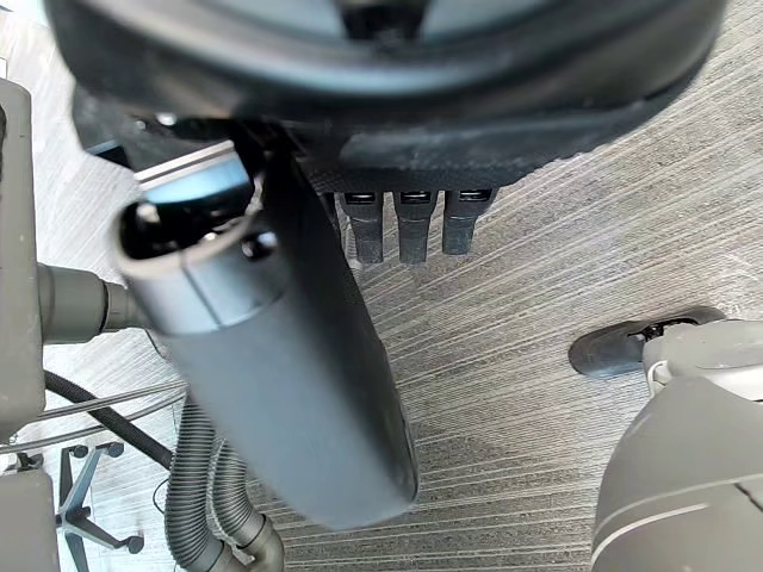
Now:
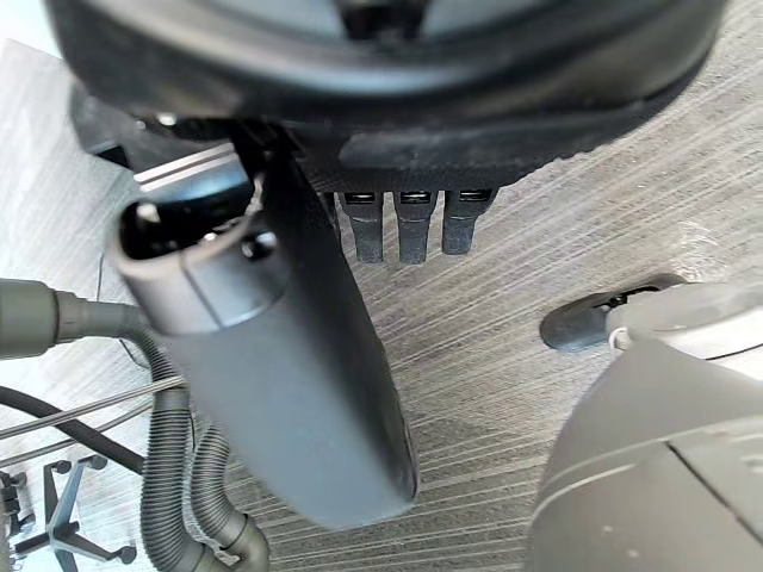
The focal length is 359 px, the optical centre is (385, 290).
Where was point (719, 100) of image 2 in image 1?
out of view
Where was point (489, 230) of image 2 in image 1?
[521, 249]
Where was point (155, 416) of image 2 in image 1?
[186, 410]
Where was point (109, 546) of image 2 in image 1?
[117, 534]
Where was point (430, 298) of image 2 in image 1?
[457, 313]
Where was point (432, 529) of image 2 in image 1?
[443, 549]
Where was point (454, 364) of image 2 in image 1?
[477, 381]
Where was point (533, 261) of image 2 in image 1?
[565, 284]
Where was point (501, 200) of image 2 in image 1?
[533, 220]
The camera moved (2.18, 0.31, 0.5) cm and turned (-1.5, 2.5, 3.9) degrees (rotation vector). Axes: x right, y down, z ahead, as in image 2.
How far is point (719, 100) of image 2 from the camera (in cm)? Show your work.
In image 1: out of view, so can't triangulate
Depth by eye ≈ 46.9 cm
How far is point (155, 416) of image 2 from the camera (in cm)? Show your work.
In image 1: (186, 410)
Lens distortion: small
With the camera's turn undone = (186, 410) rotated by (1.5, -2.5, -3.9) degrees = (175, 416)
Shift in x = 175 - 155 = 20 px
Pixels from centre = 175 - 385 = -210 px
Depth = (focal length * move right - pixels from centre * move ahead) / shift = (359 * 2.18 - (-210) * 0.5) / 20 = (782.62 - (-105)) / 20 = 887.62 / 20 = 44.4 cm
